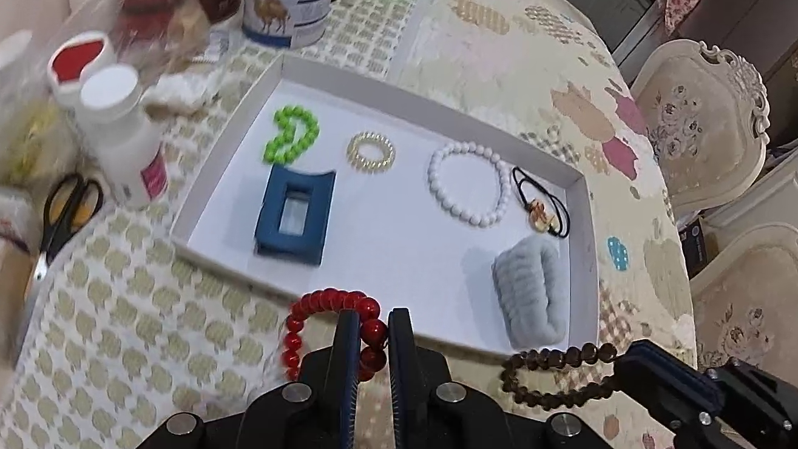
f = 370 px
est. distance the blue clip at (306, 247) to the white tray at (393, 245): 75 mm
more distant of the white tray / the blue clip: The white tray
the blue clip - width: 47 mm
